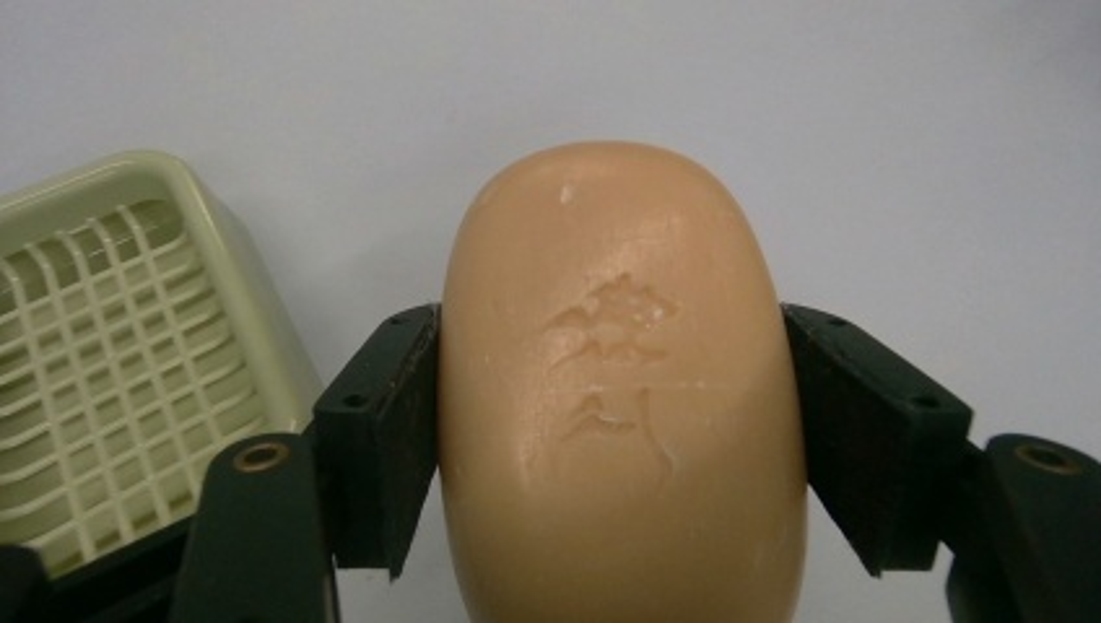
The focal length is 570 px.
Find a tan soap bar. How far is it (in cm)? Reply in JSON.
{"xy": [621, 434], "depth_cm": 7.4}
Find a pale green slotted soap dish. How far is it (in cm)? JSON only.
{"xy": [154, 364], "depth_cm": 15.9}
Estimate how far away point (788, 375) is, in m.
0.084
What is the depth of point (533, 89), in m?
0.228
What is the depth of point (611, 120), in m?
0.222
